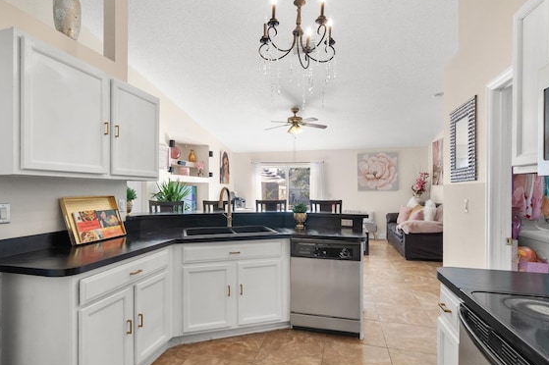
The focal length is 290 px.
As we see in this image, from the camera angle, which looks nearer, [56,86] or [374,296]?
[56,86]

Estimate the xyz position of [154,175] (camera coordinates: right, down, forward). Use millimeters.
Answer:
(-1025, -63, 2440)

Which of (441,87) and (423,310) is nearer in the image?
(423,310)

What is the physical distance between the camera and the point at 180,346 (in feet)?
7.43

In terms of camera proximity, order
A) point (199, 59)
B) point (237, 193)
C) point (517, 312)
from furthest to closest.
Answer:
1. point (237, 193)
2. point (199, 59)
3. point (517, 312)

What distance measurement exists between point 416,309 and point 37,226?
11.1ft

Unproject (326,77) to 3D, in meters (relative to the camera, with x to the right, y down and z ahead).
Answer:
(0.72, -1.48, 4.14)

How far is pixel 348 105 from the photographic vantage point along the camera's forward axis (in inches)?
196

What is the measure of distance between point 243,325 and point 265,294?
305mm

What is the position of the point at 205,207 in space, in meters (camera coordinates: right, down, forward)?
(-1.05, 0.38, 4.36)

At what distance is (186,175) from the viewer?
18.6ft

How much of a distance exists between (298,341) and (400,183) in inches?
225

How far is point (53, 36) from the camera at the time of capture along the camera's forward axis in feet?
6.01

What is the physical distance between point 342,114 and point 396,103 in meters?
0.91

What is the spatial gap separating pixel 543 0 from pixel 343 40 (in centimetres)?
239

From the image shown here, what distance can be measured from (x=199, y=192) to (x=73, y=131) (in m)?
4.71

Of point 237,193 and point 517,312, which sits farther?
point 237,193

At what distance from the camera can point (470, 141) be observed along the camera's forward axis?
242 cm

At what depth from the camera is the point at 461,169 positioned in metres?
2.62

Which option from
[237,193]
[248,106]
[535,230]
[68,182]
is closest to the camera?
[68,182]

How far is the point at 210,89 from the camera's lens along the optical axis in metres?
4.61

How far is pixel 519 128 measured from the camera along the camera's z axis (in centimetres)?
134

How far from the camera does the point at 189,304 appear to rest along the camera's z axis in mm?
2272
